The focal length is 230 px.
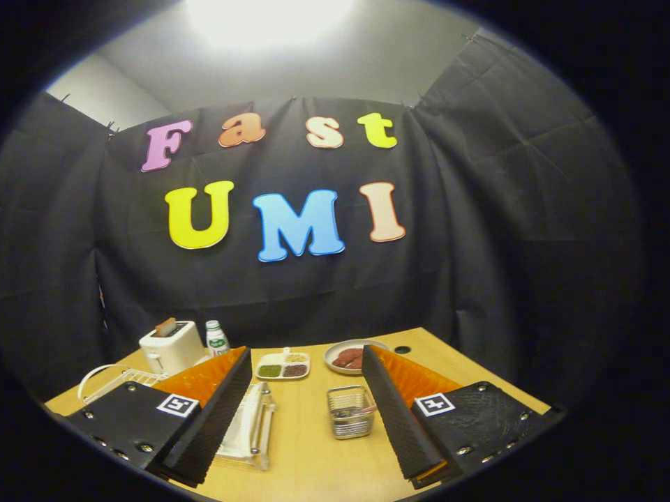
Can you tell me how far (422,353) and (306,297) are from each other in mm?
510

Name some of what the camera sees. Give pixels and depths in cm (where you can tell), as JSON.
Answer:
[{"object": "small wire basket", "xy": [352, 411]}, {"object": "white toaster", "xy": [171, 346], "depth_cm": 41.1}, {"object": "clear dish rack", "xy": [258, 427]}, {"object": "small bottle", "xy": [218, 337], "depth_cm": 50.1}, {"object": "wooden table", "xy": [306, 446]}]

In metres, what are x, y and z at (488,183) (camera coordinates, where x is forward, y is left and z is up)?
(0.761, -0.653, 0.327)

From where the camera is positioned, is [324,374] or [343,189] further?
[343,189]

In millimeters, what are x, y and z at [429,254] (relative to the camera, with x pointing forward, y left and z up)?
(1003, -441, -13)

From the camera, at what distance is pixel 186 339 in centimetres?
50.0

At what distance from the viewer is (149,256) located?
2.409ft

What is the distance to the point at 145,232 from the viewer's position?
0.740 metres

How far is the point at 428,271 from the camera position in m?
0.996

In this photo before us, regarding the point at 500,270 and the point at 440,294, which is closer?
the point at 500,270

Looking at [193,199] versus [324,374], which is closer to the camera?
[324,374]

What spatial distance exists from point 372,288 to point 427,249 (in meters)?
0.338

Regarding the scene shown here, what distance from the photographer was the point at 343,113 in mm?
1060

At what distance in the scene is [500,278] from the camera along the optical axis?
0.720m

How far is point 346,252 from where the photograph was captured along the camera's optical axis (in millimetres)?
953

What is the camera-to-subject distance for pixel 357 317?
926mm

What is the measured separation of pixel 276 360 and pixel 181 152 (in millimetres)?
1125

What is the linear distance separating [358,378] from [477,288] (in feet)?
2.217
